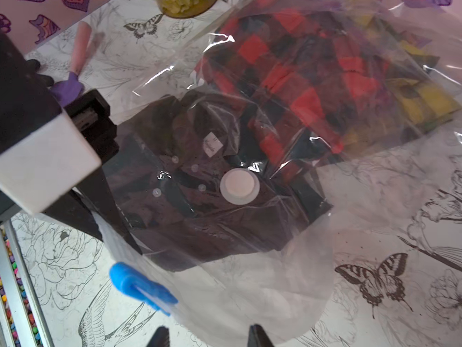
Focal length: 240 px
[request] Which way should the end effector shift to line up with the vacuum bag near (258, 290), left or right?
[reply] Right.
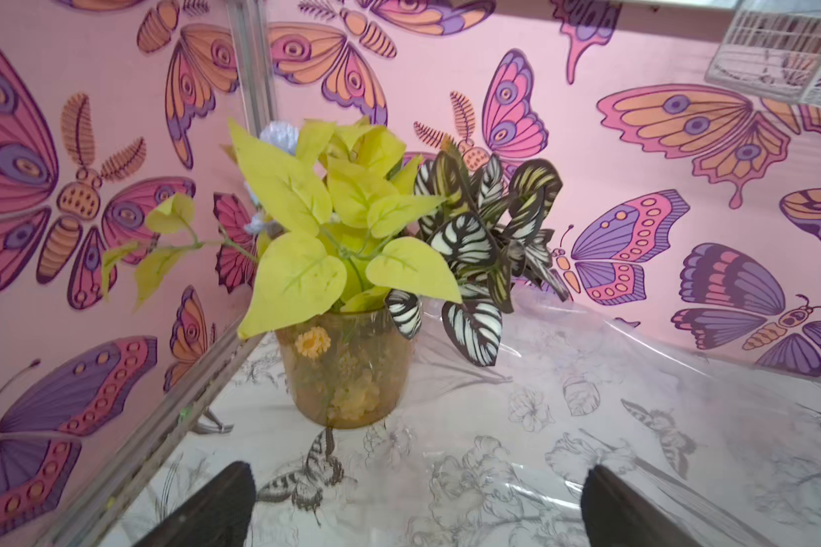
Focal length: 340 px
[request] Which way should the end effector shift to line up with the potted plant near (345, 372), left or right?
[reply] Left.
